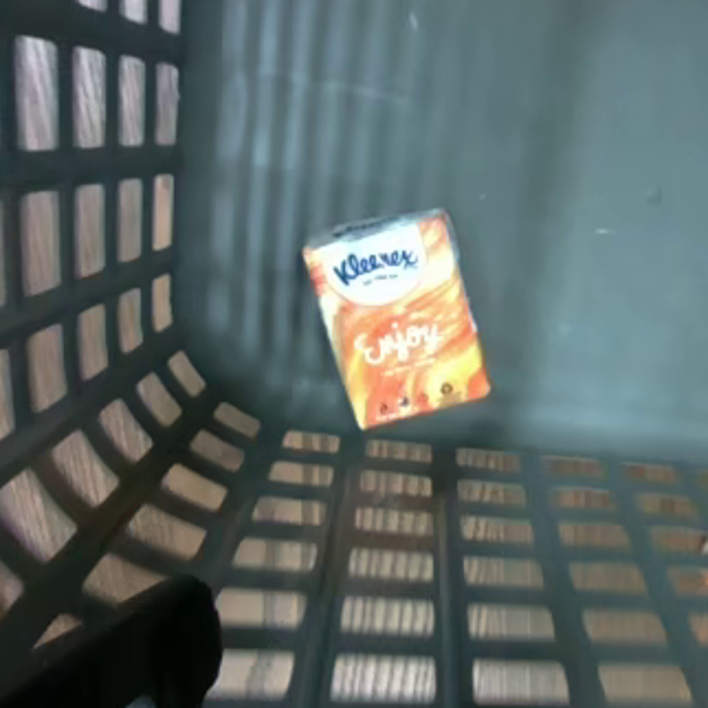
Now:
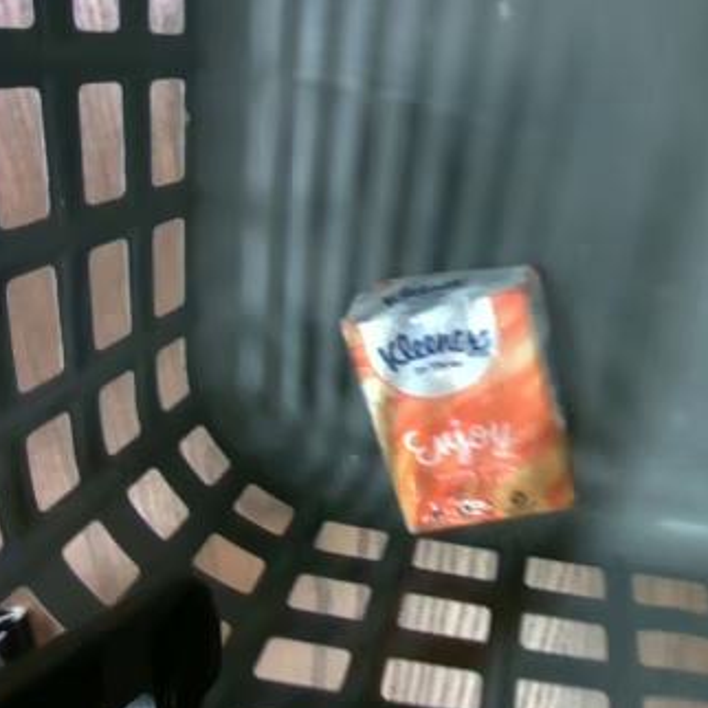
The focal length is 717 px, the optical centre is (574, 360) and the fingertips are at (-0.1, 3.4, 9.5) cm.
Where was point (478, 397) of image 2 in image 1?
[412, 304]
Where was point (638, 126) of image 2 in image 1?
[514, 102]
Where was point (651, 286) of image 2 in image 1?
[536, 223]
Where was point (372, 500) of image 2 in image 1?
[324, 413]
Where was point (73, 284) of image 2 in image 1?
[69, 211]
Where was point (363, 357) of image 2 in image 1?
[321, 275]
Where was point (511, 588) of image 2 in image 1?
[445, 467]
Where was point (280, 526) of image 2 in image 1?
[251, 431]
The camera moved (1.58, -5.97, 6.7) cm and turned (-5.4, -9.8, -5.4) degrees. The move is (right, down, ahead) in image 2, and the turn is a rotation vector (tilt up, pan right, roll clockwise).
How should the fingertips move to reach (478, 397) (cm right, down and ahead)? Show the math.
In image 1: (412, 304)
Lens distortion: small
With the camera's turn undone = (412, 304) rotated by (5.4, 9.8, 5.4) degrees = (545, 228)
Disparity in y = 228 - 397 = -169 px
Pixels from centre = 228 - 360 = -132 px
Depth = (focal length * move down - pixels from centre * move ahead) / disparity = (717 * (-5.97) - (-132) * 6.7) / (-169) = (-4280.49 - (-884.4)) / (-169) = -3396.09 / (-169) = 20.1 cm
Right of the camera = (x - centre x) * depth / focal length = (478 - 574) * 20.1 / 717 = -2.7 cm
Down from the camera = (y - centre y) * depth / focal length = (397 - 360) * 20.1 / 717 = 1.0 cm
Offset = (right, down, depth) - fingertips = (-2.7, 1.0, 20.1) - (-0.1, 3.4, 9.5) = (-2.6, -2.4, 10.6) cm
Between the fingers? no
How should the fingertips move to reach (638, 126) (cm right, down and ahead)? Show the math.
In image 1: (514, 102)
Lens distortion: small
With the camera's turn undone = (514, 102) rotated by (5.4, 9.8, 5.4) degrees = (666, 23)
Disparity in y = 23 - 126 = -103 px
Pixels from centre = 23 - 360 = -337 px
Depth = (focal length * move down - pixels from centre * move ahead) / disparity = (717 * (-5.97) - (-337) * 6.7) / (-103) = (-4280.49 - (-2257.9)) / (-103) = -2022.59 / (-103) = 19.6 cm
Right of the camera = (x - centre x) * depth / focal length = (638 - 574) * 19.6 / 717 = 1.7 cm
Down from the camera = (y - centre y) * depth / focal length = (126 - 360) * 19.6 / 717 = -6.4 cm
Offset = (right, down, depth) - fingertips = (1.7, -6.4, 19.6) - (-0.1, 3.4, 9.5) = (1.8, -9.8, 10.1) cm
Between the fingers? no
